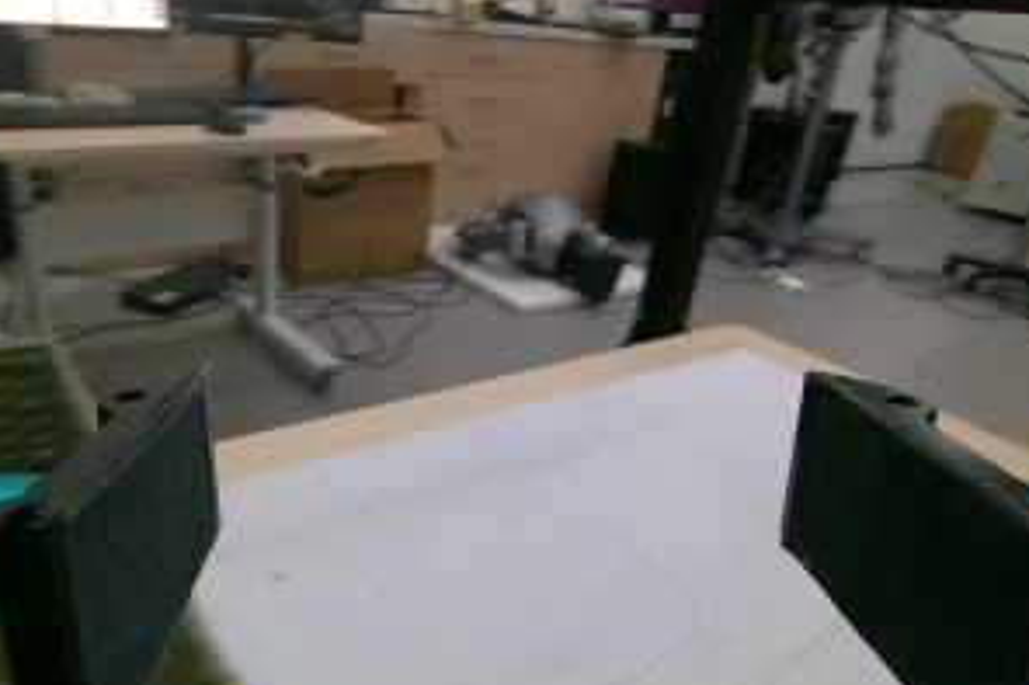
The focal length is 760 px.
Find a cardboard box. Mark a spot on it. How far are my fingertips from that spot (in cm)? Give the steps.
Where the fingertips would meet: at (492, 425), depth ~ 11.4 cm
Cardboard box: at (352, 213), depth ~ 252.7 cm
Ahead = object depth - fingertip depth = 252.7 - 11.4 = 241.3 cm
Right of the fingertips ~ -26.2 cm
Down from the fingertips ~ -54.8 cm
Straight-line distance = sqrt(ahead**2 + right**2 + down**2) = sqrt(241.3**2 + (-26.2)**2 + (-54.8)**2) = 248.8 cm
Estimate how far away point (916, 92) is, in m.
4.957
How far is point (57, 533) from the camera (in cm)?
6.3
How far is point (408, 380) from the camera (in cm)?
201.5
